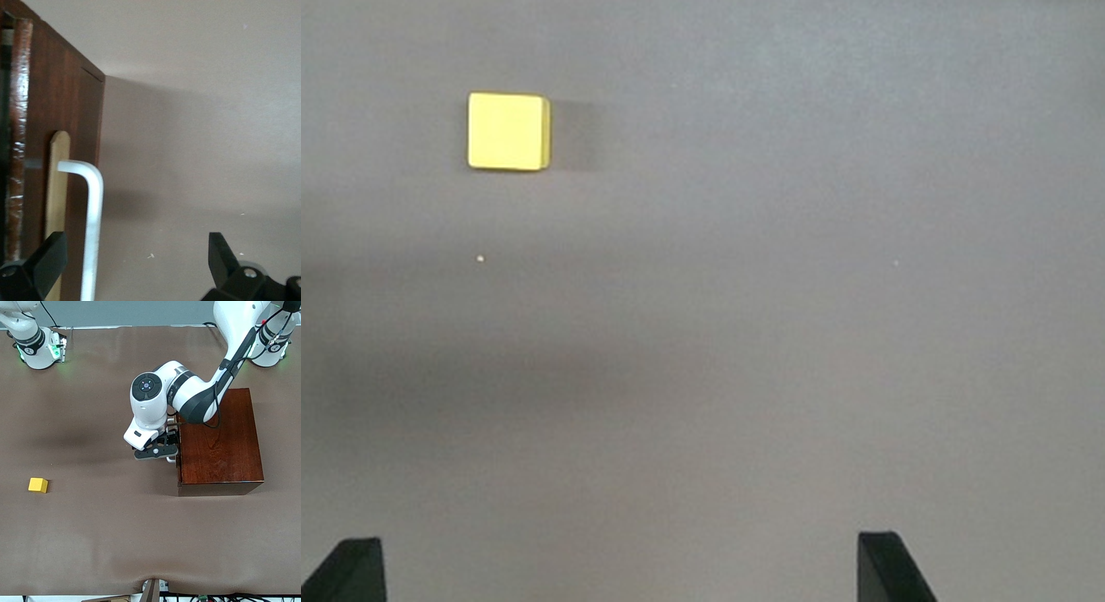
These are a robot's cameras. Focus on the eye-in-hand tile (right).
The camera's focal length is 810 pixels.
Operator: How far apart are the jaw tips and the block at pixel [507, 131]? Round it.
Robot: The fingertips are 42 cm from the block at pixel [507, 131].
